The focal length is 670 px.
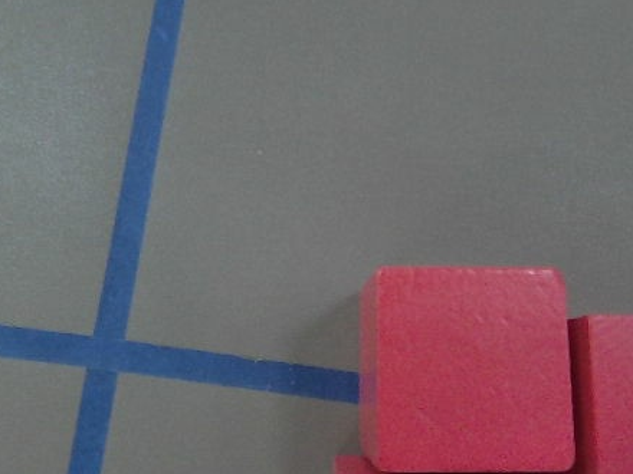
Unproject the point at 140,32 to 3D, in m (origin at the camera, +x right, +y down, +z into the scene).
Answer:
(-0.061, -0.071, 0.233)

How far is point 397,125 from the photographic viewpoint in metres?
0.229

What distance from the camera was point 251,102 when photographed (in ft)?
0.752

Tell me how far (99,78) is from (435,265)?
0.130 m

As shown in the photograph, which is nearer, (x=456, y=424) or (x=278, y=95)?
(x=456, y=424)

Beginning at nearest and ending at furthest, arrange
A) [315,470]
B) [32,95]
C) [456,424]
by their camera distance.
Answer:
[456,424], [315,470], [32,95]

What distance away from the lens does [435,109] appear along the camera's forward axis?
0.230m

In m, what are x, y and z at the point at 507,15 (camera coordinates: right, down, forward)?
(0.068, -0.079, 0.237)

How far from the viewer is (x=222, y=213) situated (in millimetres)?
222

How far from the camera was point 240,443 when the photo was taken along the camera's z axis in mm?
208

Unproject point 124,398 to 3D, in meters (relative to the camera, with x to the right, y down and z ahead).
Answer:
(-0.060, 0.051, 0.210)

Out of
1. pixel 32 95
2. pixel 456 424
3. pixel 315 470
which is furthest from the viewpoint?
pixel 32 95

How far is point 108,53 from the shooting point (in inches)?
9.12

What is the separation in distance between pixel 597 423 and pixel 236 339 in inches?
4.30

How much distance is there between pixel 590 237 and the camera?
0.222 meters

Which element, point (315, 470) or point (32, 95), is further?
point (32, 95)

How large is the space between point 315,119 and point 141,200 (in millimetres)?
64

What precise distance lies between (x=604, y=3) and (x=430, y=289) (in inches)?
5.53

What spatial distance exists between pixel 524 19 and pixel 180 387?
0.173 meters

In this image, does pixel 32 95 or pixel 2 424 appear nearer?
pixel 2 424

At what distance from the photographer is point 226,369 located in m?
0.212

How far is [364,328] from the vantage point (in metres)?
0.202
